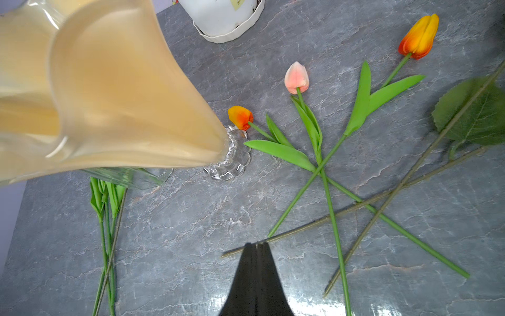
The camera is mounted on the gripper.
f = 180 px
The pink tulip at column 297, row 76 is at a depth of 25.8 centimeters.
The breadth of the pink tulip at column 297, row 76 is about 3.5 centimeters.
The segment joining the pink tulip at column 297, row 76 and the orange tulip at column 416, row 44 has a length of 14.4 centimeters.
